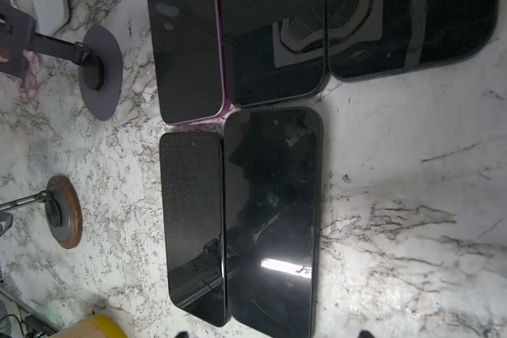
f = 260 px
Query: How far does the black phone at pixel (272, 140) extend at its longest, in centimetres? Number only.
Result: 14.5
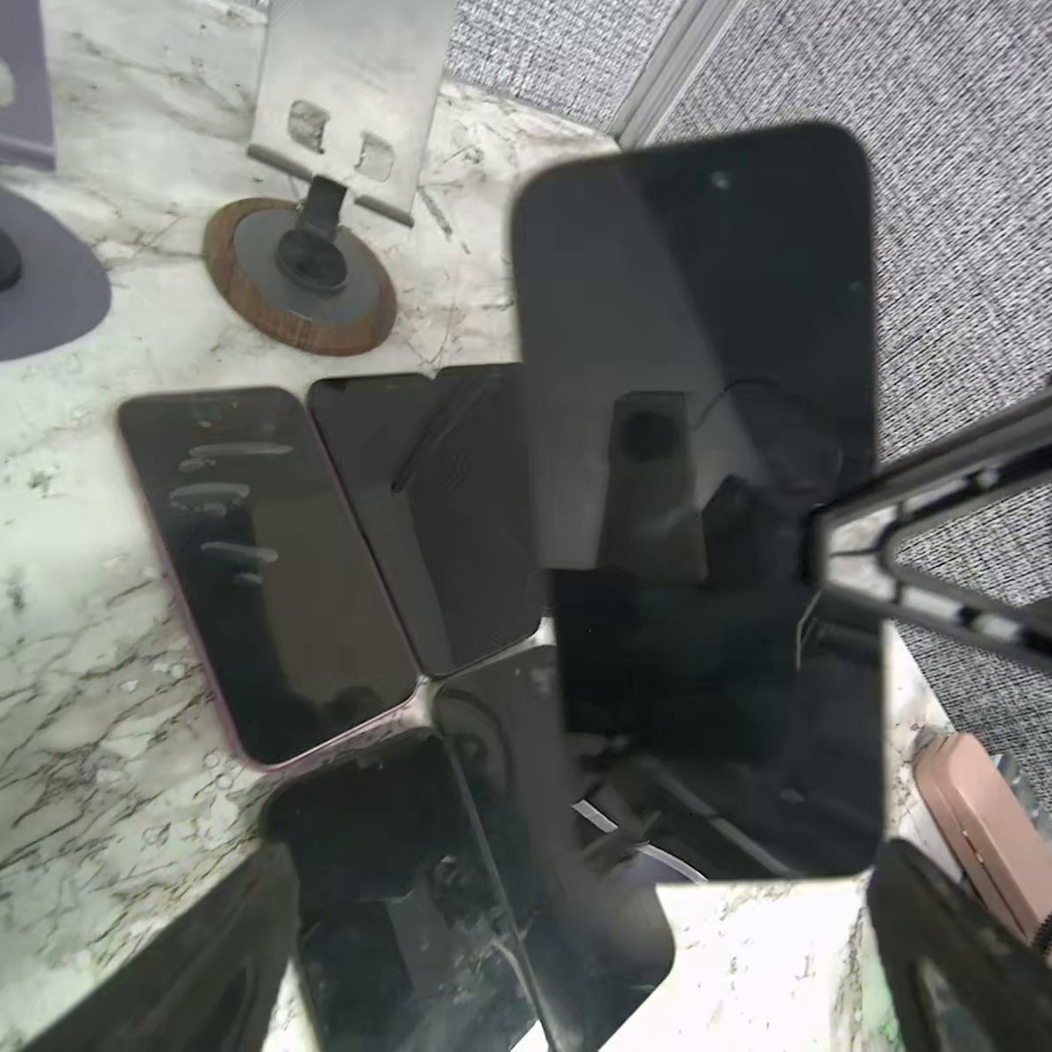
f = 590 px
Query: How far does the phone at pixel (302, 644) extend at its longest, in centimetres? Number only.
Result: 14.5
